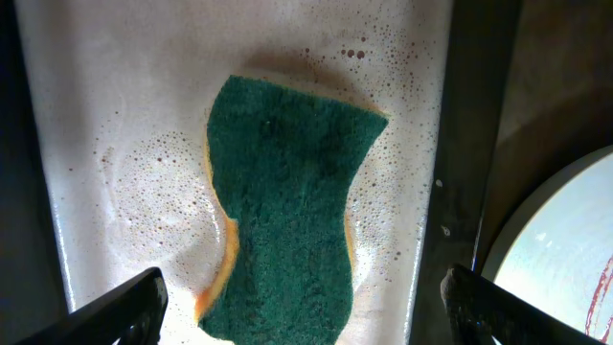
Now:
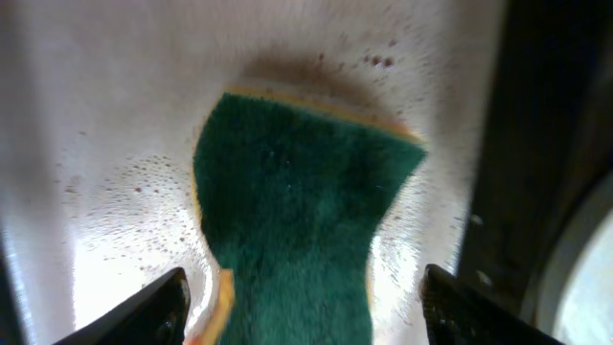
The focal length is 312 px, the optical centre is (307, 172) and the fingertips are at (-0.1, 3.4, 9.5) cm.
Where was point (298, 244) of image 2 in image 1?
[290, 198]
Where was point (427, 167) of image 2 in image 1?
[396, 140]
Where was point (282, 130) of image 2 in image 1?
[274, 104]
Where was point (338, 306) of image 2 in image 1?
[323, 252]
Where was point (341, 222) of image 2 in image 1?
[322, 179]
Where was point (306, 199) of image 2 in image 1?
[295, 161]
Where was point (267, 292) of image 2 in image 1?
[265, 235]
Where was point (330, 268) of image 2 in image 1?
[316, 220]
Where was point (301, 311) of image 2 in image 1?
[293, 256]
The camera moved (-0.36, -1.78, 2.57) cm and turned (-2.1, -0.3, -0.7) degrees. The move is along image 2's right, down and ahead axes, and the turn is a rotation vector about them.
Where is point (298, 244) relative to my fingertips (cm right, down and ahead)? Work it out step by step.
In image 1: (290, 198)
Lens distortion: small
Corrected for the turn = (290, 198) rotated by (2.1, 0.3, 0.7) degrees = (291, 186)
Disparity in y = 186 − 244 = -58 px
Pixels from centre = 186 − 172 = 14 px
Depth = (focal length × move down − pixels from centre × move ahead) / disparity = (312 × (-1.78) − 14 × 2.57) / (-58) = (-555.36 − 35.98) / (-58) = -591.34 / (-58) = 10.2 cm
Right of the camera = (x − centre x) × depth / focal length = (298 − 307) × 10.2 / 312 = -0.3 cm
Down from the camera = (y − centre y) × depth / focal length = (244 − 172) × 10.2 / 312 = 2.4 cm
Offset = (right, down, depth) − fingertips = (-0.3, 2.4, 10.2) − (-0.1, 3.4, 9.5) = (-0.2, -1.0, 0.7) cm
Would closing now pinch that exact spot? maybe
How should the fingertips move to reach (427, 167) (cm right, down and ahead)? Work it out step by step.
In image 1: (396, 140)
Lens distortion: small
Corrected for the turn = (396, 140) rotated by (2.1, 0.3, 0.7) degrees = (399, 129)
Disparity in y = 129 − 167 = -38 px
Pixels from centre = 129 − 172 = -43 px
Depth = (focal length × move down − pixels from centre × move ahead) / disparity = (312 × (-1.78) − (-43) × 2.57) / (-38) = (-555.36 − (-110.51)) / (-38) = -444.85 / (-38) = 11.7 cm
Right of the camera = (x − centre x) × depth / focal length = (427 − 307) × 11.7 / 312 = 4.5 cm
Down from the camera = (y − centre y) × depth / focal length = (167 − 172) × 11.7 / 312 = -0.2 cm
Offset = (right, down, depth) − fingertips = (4.5, -0.2, 11.7) − (-0.1, 3.4, 9.5) = (4.6, -3.6, 2.2) cm
Would closing now pinch that exact spot? no
